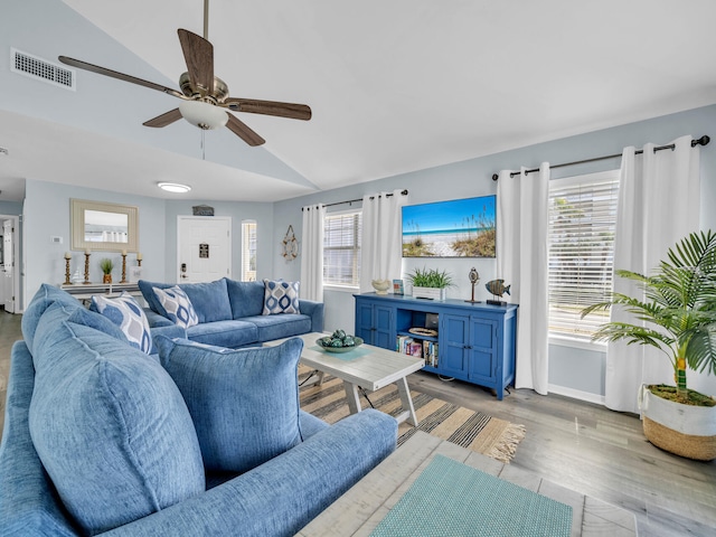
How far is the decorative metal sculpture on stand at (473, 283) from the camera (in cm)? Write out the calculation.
Opposite edges: (472, 266), (475, 302)
True size ≈ 36.3 cm
Size in the image = sqrt((475 - 472)^2 + (302 - 266)^2) = 36 px
Focal length ≈ 320 px
Distance from the camera = focal length * true size / size in the image = 320 * 36.3 / 36 = 322.7 cm
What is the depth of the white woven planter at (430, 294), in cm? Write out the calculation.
Opposite edges: (412, 292), (445, 294)
True size ≈ 36.7 cm
Size in the image = sqrt((445 - 412)^2 + (294 - 292)^2) = 33 px
Distance from the camera = focal length * true size / size in the image = 320 * 36.7 / 33 = 355.9 cm
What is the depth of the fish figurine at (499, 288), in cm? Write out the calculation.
Opposite edges: (485, 286), (510, 286)
True size ≈ 24.7 cm
Size in the image = 510 - 485 = 25 px
Distance from the camera = focal length * true size / size in the image = 320 * 24.7 / 25 = 316.2 cm
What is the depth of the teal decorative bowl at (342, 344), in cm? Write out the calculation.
Opposite edges: (316, 343), (362, 343)
True size ≈ 34.6 cm
Size in the image = 362 - 316 = 46 px
Distance from the camera = focal length * true size / size in the image = 320 * 34.6 / 46 = 240.7 cm
